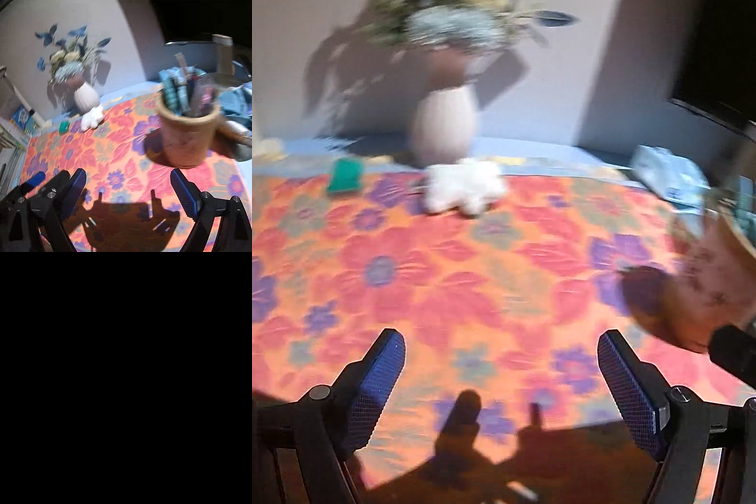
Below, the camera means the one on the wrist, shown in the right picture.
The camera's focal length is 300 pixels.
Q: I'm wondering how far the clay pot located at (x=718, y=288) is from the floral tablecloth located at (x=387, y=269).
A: 0.290 m.
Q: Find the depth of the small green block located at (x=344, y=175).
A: 0.308 m.
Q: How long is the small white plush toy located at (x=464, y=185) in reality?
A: 0.092 m.
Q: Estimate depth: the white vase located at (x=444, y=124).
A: 0.329 m.
